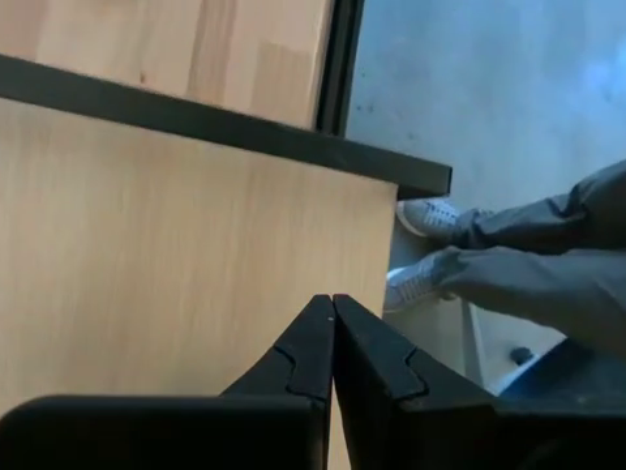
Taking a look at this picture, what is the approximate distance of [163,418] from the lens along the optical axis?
34 mm

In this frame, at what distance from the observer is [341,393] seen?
0.288 ft

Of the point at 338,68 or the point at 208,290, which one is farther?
the point at 338,68

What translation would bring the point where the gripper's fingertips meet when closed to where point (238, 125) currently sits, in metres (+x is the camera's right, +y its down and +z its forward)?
(-0.026, -0.053, 0.015)

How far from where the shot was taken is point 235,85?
0.307 metres

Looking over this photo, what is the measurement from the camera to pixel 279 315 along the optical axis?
16.2 centimetres

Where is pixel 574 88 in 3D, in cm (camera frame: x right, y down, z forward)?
(94.4, -53.1, 157.3)

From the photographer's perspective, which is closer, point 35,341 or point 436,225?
point 35,341

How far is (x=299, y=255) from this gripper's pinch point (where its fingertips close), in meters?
0.058

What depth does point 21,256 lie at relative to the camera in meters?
0.130

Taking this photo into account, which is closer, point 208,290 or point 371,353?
point 371,353

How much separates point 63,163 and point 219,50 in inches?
7.92

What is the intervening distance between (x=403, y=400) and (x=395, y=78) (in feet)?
4.440

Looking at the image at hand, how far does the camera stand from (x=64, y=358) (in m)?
0.134

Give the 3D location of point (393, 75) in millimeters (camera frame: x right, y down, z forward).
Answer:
(241, -483, 1292)

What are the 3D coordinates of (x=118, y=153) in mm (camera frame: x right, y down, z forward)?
(-67, -28, 142)

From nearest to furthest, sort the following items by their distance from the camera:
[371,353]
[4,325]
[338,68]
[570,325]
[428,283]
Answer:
[371,353] < [4,325] < [338,68] < [570,325] < [428,283]

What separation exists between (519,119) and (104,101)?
159.9cm

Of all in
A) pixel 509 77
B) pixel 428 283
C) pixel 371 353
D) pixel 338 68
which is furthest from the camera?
pixel 509 77

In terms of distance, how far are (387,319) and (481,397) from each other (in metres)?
1.244

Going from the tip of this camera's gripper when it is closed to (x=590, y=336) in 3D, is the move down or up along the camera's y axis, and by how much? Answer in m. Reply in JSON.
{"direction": "down", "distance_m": 0.160}

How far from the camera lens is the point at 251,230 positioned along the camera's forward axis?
0.519ft

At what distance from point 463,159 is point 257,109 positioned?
3.930 ft

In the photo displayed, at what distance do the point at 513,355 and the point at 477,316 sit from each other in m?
0.205

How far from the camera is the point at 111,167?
141 millimetres

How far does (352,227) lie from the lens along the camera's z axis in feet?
0.571

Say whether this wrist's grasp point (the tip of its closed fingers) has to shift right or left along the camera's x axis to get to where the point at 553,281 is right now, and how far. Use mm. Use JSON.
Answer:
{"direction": "right", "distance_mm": 453}
